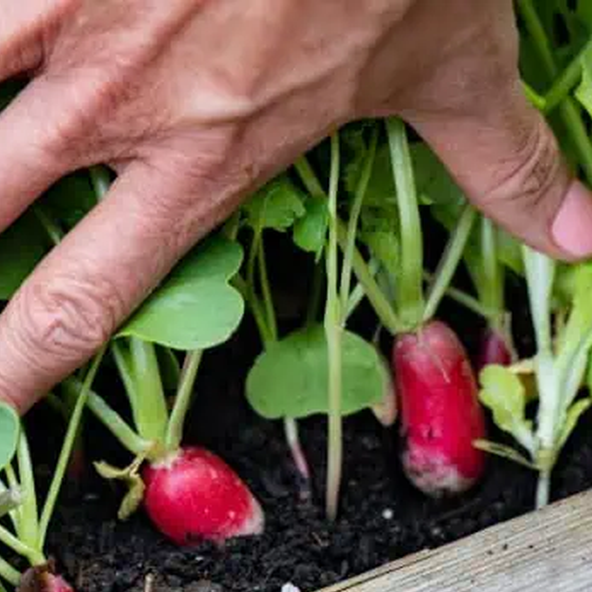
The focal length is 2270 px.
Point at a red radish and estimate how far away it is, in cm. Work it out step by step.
Position in the image: (439, 412)
Opposite edges: (427, 323), (449, 493)
Span in the image = √((449 - 427)² + (493 - 323)²) = 171 px
True span ≈ 4.0 cm
Distance = focal length × true span / span in the image = 2270 × 4.0 / 171 = 53.1 cm
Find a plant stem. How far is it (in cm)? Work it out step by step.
Position in the image: (333, 345)
Opposite edges: (333, 519), (336, 133)
Span in the image = √((336 - 333)² + (519 - 133)²) = 386 px
True span ≈ 8.6 cm
Distance = focal length × true span / span in the image = 2270 × 8.6 / 386 = 50.6 cm
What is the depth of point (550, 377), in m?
0.521
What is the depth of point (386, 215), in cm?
52.4
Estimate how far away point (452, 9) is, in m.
0.479
